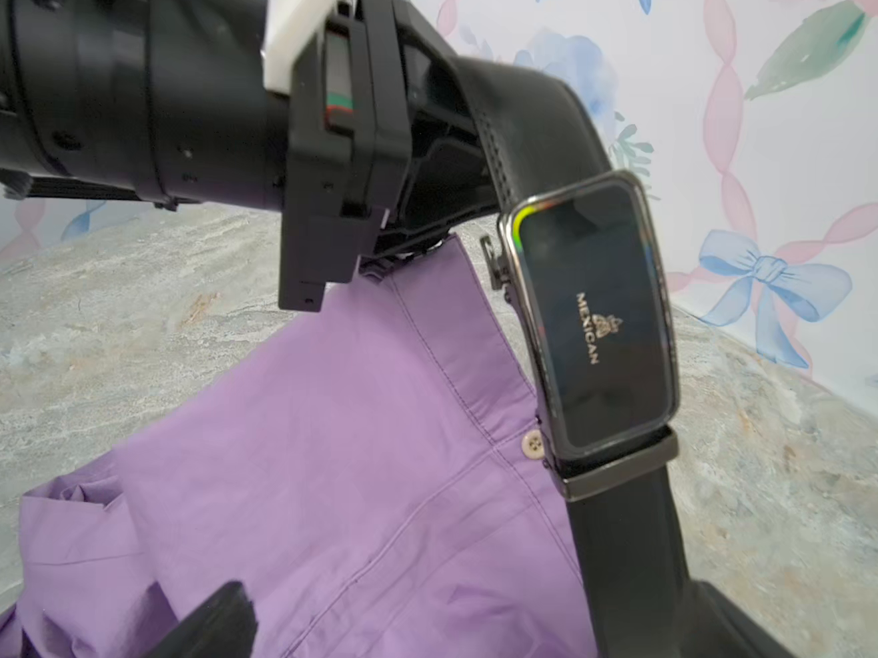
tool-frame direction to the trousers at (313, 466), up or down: down
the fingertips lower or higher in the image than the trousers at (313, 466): lower
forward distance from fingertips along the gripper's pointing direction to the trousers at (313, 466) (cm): 12.2
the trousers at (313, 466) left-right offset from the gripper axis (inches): left by 3.4
